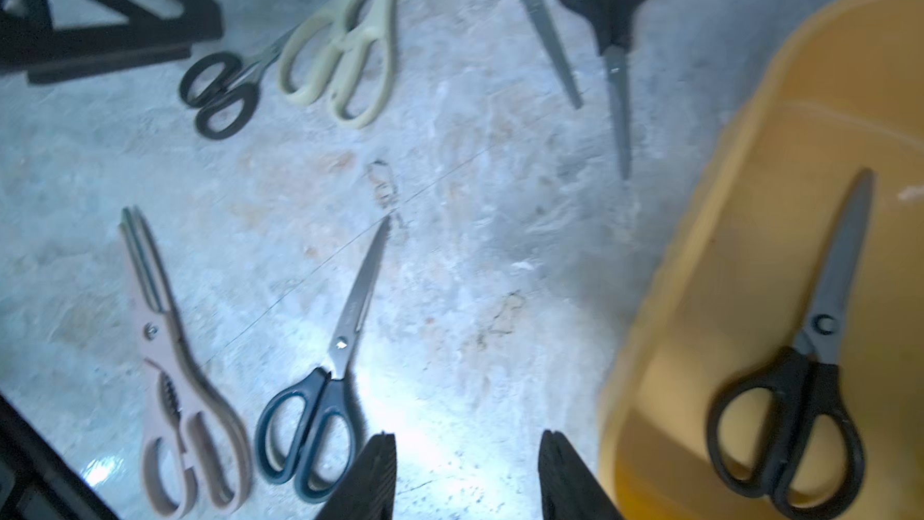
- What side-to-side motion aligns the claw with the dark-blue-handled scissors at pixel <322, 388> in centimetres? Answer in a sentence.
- The lateral move that lines the hand up with the dark-blue-handled scissors at pixel <322, 388> is 8.9 centimetres left.
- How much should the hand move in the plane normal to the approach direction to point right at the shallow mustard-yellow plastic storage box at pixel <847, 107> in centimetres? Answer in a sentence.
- The lateral and vertical move bringing the gripper in line with the shallow mustard-yellow plastic storage box at pixel <847, 107> is 19.8 centimetres right and 7.0 centimetres up.
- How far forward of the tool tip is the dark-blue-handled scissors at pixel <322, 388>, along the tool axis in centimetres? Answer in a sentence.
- The remaining forward travel before the fingers are even with the dark-blue-handled scissors at pixel <322, 388> is 9.9 centimetres.
